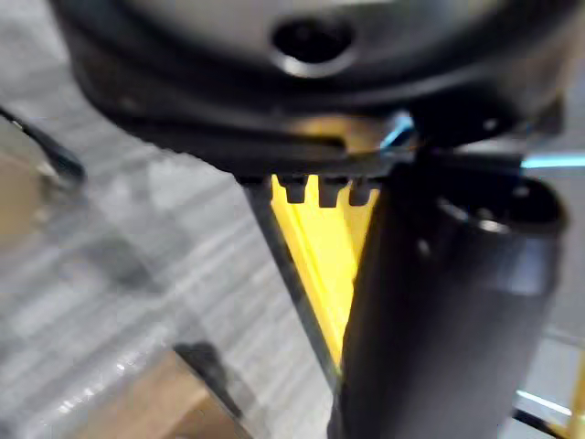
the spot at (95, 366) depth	0.554 m
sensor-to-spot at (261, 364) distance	0.856 m
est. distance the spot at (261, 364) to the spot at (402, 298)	0.900 m
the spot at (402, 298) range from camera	0.056 m
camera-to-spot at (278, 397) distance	0.924 m
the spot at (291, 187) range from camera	0.115 m
